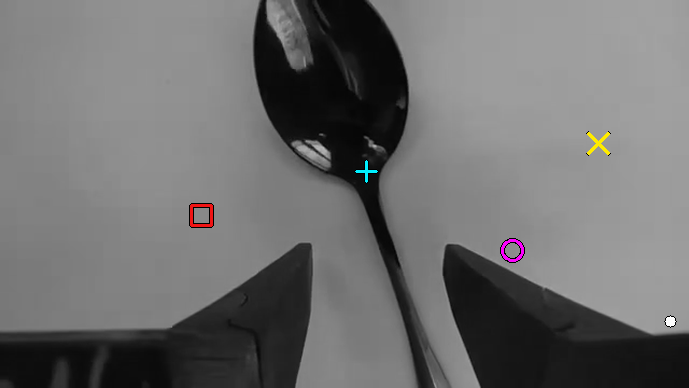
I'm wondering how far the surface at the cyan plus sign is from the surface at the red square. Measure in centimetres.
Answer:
5.7
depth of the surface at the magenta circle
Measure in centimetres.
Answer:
11.7
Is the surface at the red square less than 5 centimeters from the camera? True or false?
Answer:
false
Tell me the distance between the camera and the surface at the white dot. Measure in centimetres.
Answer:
12.4
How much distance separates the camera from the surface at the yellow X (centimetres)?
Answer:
10.5
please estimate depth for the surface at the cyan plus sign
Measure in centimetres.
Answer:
10.6
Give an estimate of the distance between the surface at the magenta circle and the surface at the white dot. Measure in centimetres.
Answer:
6.6
